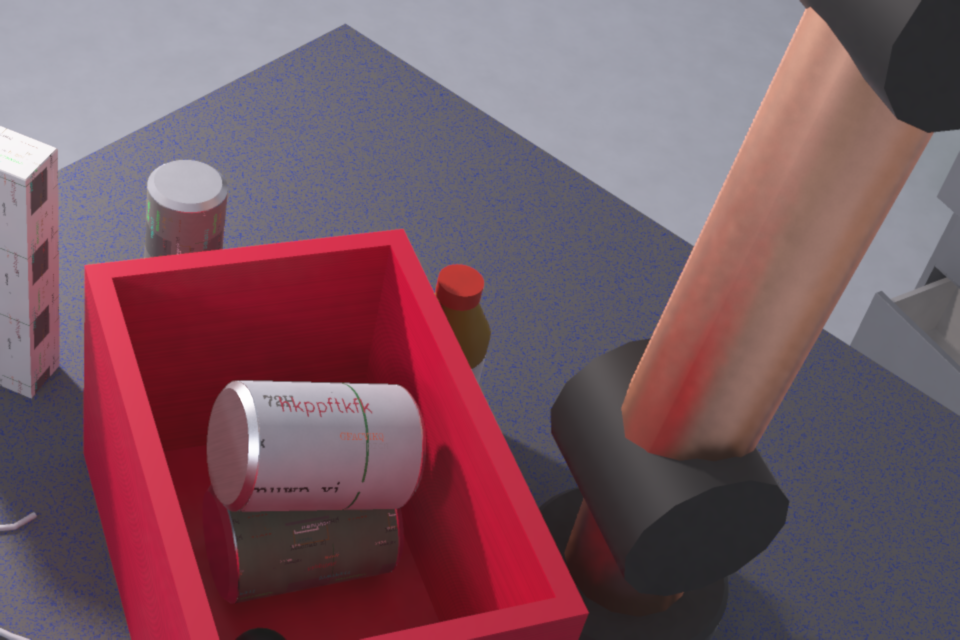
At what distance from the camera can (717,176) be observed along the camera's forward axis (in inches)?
111.95

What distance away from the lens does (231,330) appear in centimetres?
99.1

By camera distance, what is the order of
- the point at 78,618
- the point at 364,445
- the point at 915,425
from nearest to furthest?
the point at 364,445 → the point at 78,618 → the point at 915,425

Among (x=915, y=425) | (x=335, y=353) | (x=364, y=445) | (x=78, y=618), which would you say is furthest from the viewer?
(x=915, y=425)

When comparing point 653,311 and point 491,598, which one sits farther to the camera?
point 653,311

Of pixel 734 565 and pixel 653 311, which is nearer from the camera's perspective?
pixel 734 565

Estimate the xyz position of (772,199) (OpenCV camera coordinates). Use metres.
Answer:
(0.144, -0.059, 0.772)

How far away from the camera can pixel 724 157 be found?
288.9cm

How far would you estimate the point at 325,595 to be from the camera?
993 millimetres

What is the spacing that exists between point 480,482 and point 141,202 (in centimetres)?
46.2

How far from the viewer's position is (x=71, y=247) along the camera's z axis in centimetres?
117.7

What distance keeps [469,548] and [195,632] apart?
8.31 inches

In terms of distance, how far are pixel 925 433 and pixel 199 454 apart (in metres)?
0.55

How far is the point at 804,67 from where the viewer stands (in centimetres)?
73.7

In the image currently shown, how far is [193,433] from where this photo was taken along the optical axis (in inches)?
41.30

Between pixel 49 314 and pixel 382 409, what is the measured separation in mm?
271

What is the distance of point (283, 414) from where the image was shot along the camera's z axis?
87.6cm

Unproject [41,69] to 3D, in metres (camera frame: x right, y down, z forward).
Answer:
(-0.756, -0.432, 2.714)

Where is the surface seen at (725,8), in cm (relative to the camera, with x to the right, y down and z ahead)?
(50.9, -64.6, 326.1)

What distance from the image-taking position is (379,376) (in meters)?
1.04

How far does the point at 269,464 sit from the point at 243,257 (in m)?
0.15

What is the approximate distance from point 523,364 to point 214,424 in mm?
324
